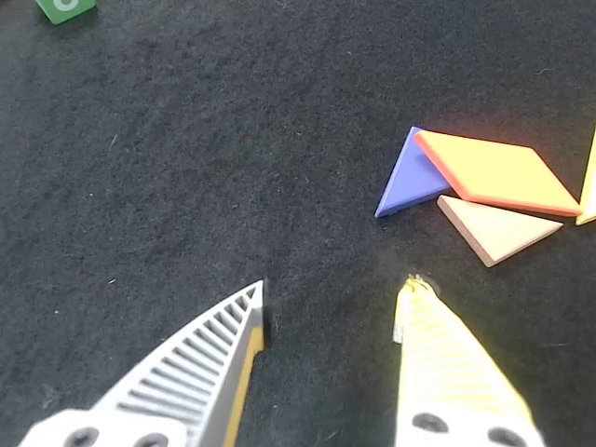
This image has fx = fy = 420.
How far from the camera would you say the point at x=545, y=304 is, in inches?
6.5 inches or so.

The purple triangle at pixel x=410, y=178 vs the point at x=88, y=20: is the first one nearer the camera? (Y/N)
Y

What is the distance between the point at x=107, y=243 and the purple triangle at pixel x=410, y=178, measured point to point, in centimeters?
roughly 13.6 centimeters

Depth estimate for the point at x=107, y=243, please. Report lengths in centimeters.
About 18.9 centimeters from the camera.

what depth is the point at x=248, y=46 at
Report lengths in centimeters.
It's about 23.4 centimeters away.

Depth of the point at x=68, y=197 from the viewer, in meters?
I'd say 0.201 meters.

